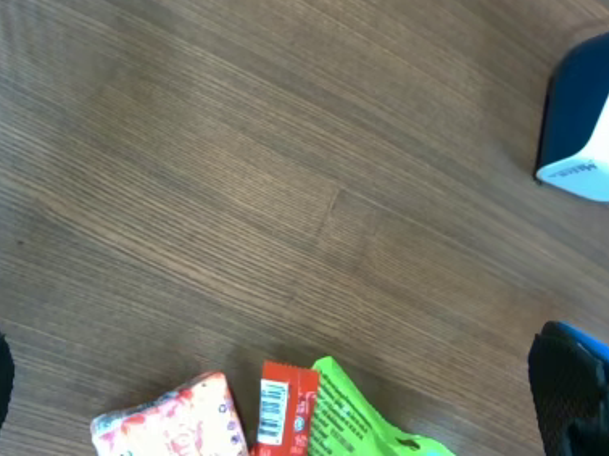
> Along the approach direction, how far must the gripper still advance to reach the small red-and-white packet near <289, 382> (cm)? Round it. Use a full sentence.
Looking down the gripper's axis, the fingertips are behind the small red-and-white packet near <289, 382> by 15 cm.
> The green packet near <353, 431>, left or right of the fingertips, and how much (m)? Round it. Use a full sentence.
To line the gripper up with the green packet near <353, 431>, it needs to move 0.05 m to the right.
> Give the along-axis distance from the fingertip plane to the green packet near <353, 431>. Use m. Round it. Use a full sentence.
The approach-axis offset between the TCP and the green packet near <353, 431> is 0.14 m.
